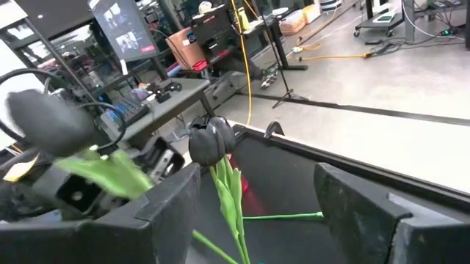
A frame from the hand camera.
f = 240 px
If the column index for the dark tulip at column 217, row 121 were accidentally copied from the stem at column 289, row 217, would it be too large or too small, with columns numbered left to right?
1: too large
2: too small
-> 1
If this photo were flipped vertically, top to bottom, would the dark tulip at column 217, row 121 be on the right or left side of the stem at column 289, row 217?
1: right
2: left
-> 2
